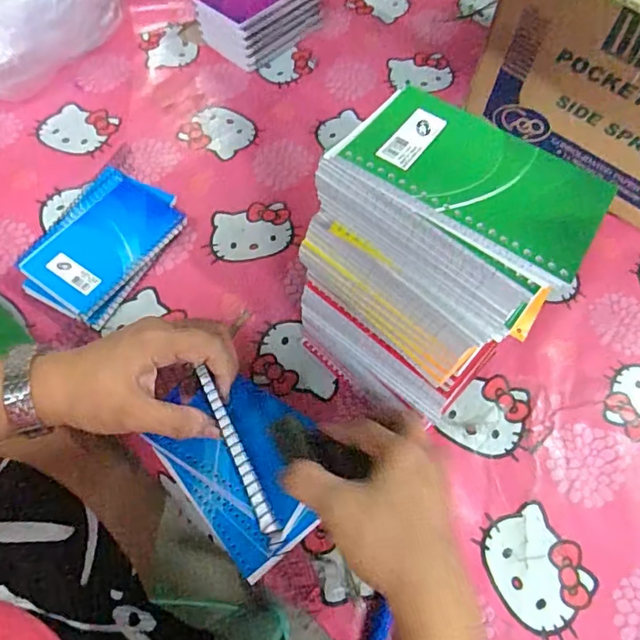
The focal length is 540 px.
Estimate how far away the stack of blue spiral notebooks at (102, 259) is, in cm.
50.7
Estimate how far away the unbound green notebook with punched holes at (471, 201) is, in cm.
28.4
